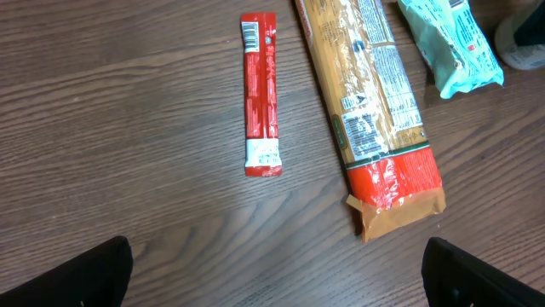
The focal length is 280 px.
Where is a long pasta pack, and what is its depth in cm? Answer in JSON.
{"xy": [394, 177], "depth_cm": 24.5}
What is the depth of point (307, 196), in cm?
26.3
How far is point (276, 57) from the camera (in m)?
0.273
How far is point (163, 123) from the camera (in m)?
0.250
